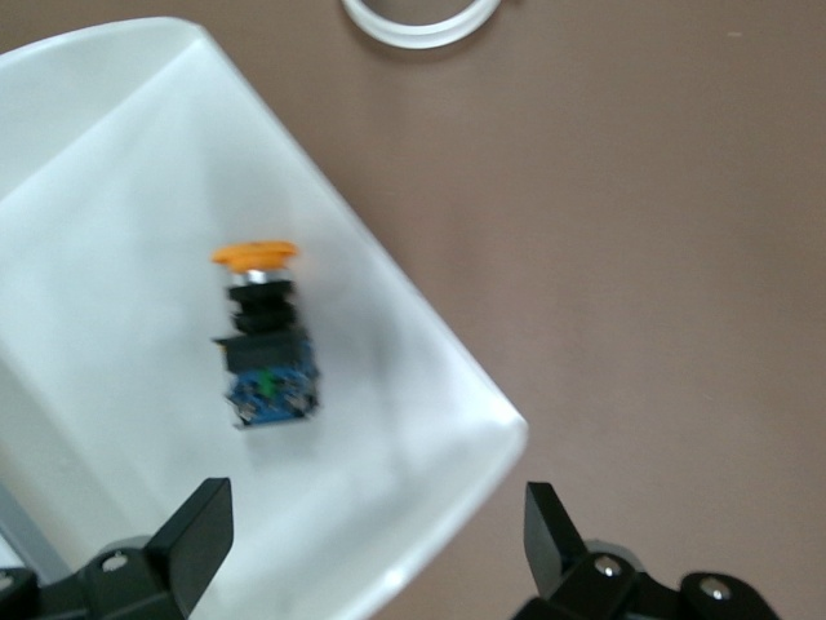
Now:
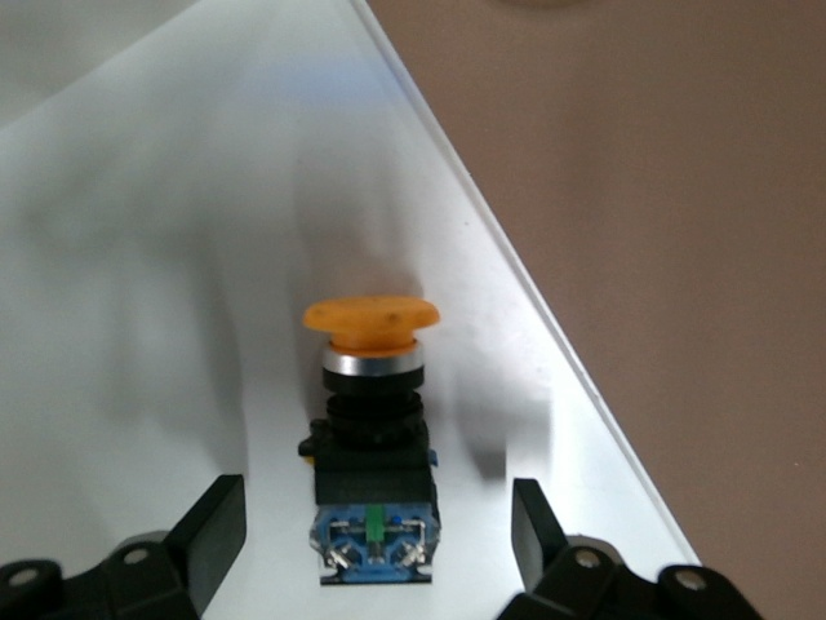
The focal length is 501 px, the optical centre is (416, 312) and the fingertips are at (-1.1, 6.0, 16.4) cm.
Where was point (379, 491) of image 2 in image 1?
[268, 360]
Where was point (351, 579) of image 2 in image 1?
[256, 422]
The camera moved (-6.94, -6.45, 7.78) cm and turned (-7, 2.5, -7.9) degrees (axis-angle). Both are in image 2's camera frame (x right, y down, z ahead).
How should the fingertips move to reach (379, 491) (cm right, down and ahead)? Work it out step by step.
Match in image 1: (268, 360)
Lens distortion: small
Corrected for the turn = (268, 360) rotated by (7, -2.5, 7.9) degrees = (243, 277)
Parallax in y = 277 - 491 = -214 px
Pixels from centre = 277 - 312 = -35 px
Depth = (focal length * move down - pixels from centre * move ahead) / parallax = (501 * (-6.45) - (-35) * 7.78) / (-214) = (-3231.45 - (-272.3)) / (-214) = -2959.15 / (-214) = 13.8 cm
Right of the camera = (x - centre x) * depth / focal length = (379 - 416) * 13.8 / 501 = -1.0 cm
Down from the camera = (y - centre y) * depth / focal length = (491 - 312) * 13.8 / 501 = 4.9 cm
From the fingertips = (right, down, depth) - fingertips = (-1.0, 4.9, 13.8) - (-1.1, 6.0, 16.4) = (0.1, -1.1, -2.6) cm
Would closing now pinch that exact spot? maybe
